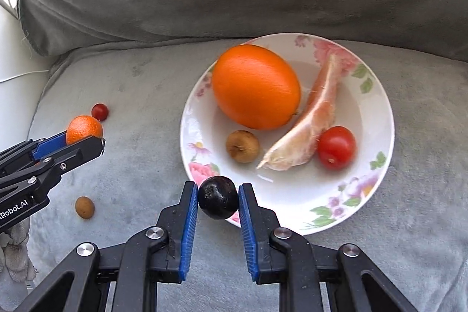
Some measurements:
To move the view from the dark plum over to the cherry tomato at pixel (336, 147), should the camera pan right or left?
Right
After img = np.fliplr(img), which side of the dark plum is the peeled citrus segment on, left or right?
Left
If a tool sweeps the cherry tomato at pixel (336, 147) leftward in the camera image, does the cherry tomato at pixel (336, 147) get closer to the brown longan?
Yes
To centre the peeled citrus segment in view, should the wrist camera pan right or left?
Right
